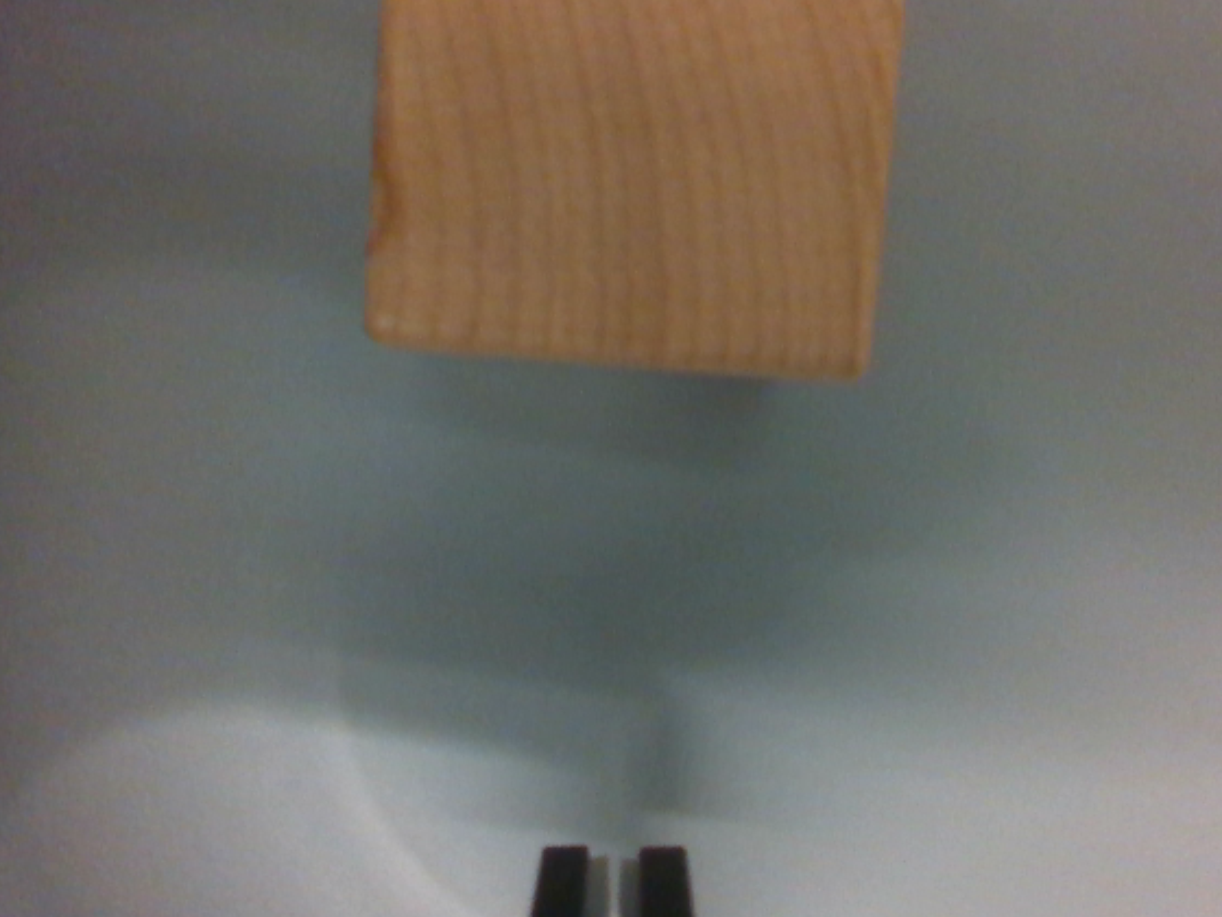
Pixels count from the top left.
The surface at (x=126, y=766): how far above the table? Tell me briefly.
Its height is 0.0 inches.
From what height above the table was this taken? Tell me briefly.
It's 6.3 inches up.
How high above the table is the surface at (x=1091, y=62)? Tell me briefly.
Its height is 0.0 inches.
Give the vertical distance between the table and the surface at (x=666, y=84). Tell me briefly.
It's 1.8 inches up.
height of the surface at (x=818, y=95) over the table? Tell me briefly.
It's 1.8 inches up.
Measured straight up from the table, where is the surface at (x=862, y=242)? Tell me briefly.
It's 1.8 inches up.
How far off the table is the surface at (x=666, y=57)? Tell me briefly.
It's 1.8 inches up.
